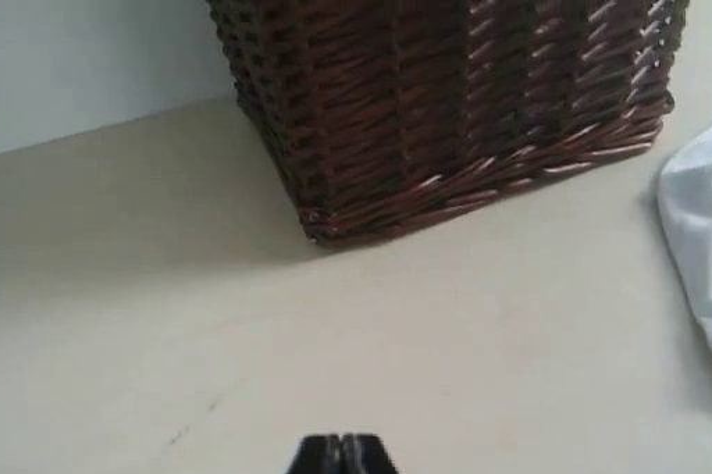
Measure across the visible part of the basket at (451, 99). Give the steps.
Physical span ≈ 30.1 cm
Edge pixels: (253, 124), (662, 124)
Span in pixels = 662 − 253 = 409 px
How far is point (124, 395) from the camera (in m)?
0.402
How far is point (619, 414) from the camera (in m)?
0.355
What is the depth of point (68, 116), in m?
0.594
